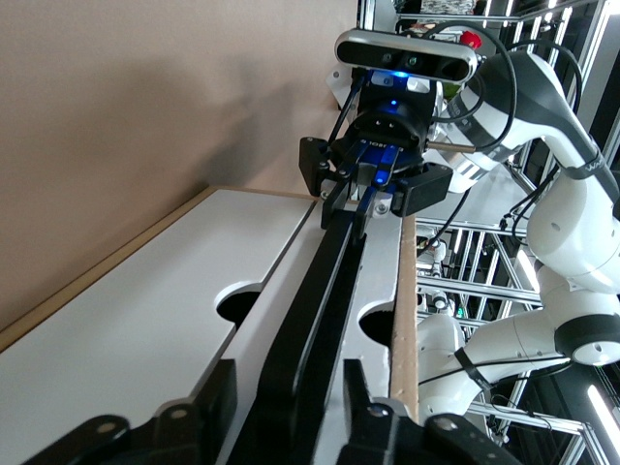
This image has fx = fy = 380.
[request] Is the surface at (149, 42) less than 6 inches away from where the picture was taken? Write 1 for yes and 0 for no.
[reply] 0
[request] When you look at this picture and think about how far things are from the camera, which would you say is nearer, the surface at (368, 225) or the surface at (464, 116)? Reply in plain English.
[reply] Looking at the surface at (368, 225) and the surface at (464, 116), what sits nearer the lens is the surface at (368, 225).
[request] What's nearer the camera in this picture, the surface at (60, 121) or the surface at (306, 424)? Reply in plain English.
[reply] Checking the surface at (60, 121) against the surface at (306, 424), the one with less depth is the surface at (306, 424).
